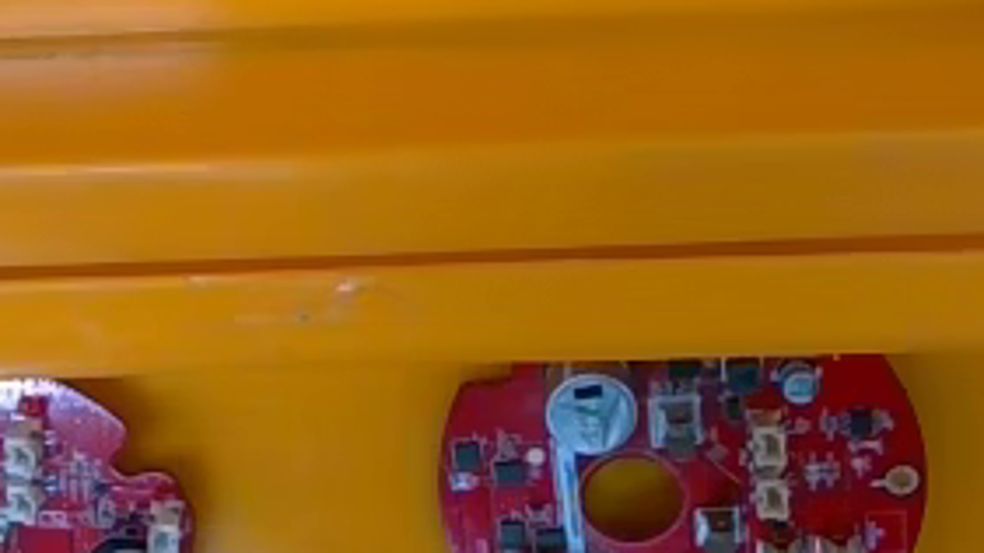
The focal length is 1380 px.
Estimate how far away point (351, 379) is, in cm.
26.8
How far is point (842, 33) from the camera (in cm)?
23.8
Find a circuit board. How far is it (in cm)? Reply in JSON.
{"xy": [758, 502], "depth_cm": 26.0}
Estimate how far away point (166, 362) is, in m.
0.20
